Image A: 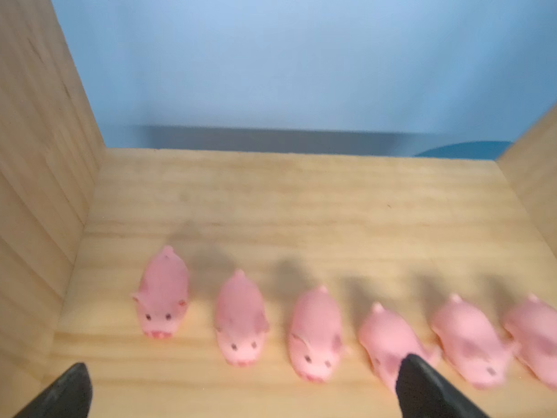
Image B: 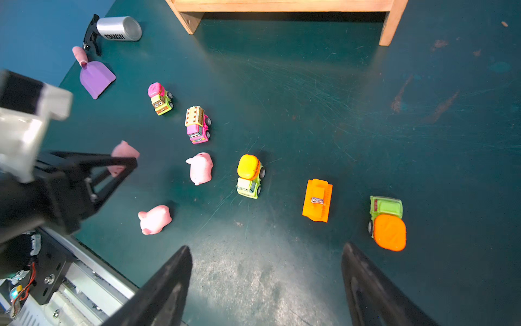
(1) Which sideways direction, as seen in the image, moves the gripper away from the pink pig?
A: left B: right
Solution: B
